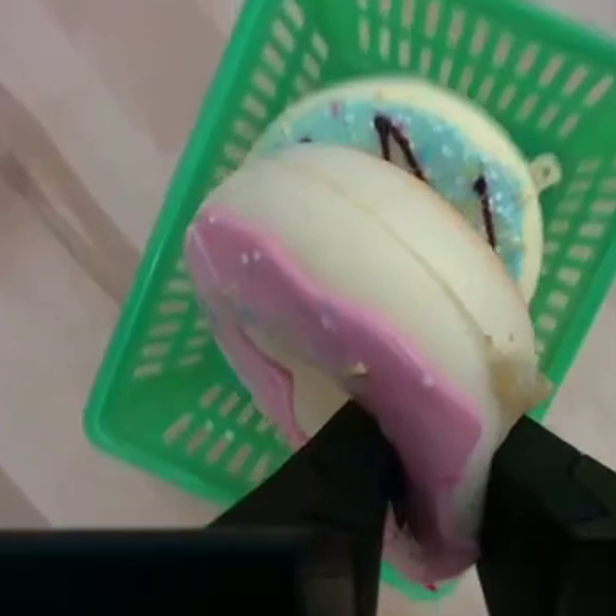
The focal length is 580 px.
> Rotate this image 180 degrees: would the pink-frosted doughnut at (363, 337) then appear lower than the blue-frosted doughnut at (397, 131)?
no
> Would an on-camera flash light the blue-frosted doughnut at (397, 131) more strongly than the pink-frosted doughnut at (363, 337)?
no
